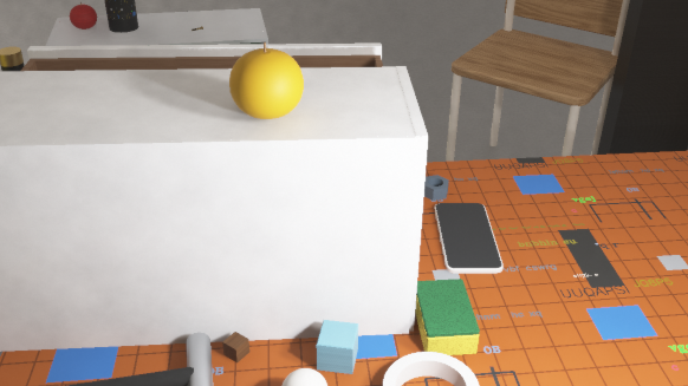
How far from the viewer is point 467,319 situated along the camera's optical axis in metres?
0.839

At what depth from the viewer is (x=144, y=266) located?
794mm

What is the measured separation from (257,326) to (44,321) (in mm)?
234

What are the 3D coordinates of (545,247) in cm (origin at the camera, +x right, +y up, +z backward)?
(28.3, -7.6, -101.3)

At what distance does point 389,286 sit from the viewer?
83.0cm

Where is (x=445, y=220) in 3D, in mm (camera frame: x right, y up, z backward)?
(147, -39, -1054)

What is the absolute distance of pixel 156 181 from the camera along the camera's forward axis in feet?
2.418

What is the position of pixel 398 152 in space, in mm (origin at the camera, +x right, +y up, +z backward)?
(56, 41, -734)

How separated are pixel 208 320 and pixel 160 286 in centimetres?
7.1

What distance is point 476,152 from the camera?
2691 mm

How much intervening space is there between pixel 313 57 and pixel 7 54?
0.410 meters

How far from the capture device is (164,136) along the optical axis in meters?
0.725

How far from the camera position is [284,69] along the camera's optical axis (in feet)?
2.355

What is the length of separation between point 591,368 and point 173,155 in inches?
20.40

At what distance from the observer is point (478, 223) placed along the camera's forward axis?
104.6 cm

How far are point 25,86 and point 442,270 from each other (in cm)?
55.5

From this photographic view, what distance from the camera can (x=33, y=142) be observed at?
28.08 inches
